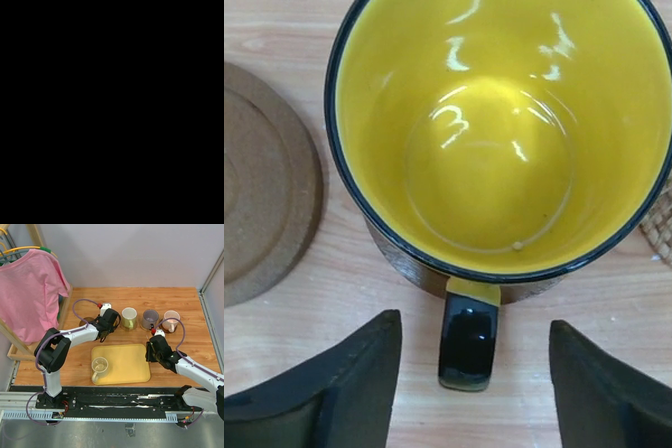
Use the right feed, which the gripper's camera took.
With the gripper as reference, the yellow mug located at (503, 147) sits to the right.
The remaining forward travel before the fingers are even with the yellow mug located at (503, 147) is 76 mm.
